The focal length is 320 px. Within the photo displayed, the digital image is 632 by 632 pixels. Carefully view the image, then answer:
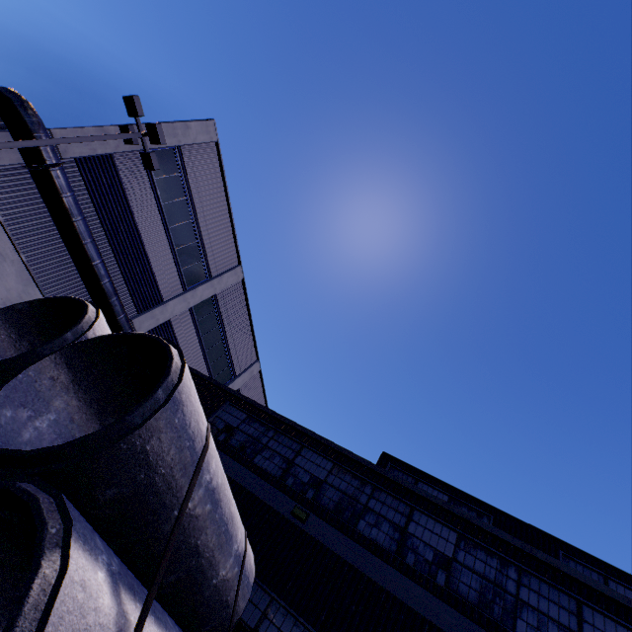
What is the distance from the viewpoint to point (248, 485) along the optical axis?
9.82m

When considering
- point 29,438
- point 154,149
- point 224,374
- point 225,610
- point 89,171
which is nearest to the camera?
point 29,438

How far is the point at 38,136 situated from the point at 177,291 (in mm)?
8602

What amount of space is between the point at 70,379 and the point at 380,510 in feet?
28.2

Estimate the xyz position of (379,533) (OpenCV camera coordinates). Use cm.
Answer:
(174, 596, 865)

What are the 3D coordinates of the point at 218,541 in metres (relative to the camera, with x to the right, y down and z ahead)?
(-1.47, 3.41, 4.78)

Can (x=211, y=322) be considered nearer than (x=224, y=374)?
Yes

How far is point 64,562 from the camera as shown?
2.15 metres

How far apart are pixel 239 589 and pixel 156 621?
8.56ft

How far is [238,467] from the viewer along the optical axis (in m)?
10.3

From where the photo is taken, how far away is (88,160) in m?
12.4

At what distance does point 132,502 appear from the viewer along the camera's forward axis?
10.8ft

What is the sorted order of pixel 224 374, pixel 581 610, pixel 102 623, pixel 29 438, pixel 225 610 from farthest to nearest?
pixel 224 374 → pixel 581 610 → pixel 225 610 → pixel 29 438 → pixel 102 623

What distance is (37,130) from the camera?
32.5 feet

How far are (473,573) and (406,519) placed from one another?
184 centimetres

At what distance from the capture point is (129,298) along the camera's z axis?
15.2 metres

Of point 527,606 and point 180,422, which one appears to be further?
point 527,606

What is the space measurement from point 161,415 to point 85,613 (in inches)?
59.0

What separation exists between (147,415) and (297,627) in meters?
7.33

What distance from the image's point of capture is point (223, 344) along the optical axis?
845 inches

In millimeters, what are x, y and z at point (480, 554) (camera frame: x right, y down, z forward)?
(4236, 6144, 8141)

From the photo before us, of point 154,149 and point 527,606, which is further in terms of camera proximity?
point 154,149

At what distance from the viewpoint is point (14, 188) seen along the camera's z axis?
10852mm
